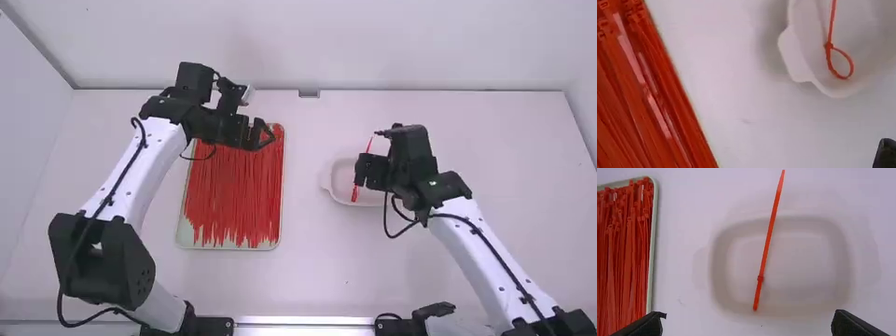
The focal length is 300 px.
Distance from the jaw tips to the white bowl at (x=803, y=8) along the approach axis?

0.296 meters

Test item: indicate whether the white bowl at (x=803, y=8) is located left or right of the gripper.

Right

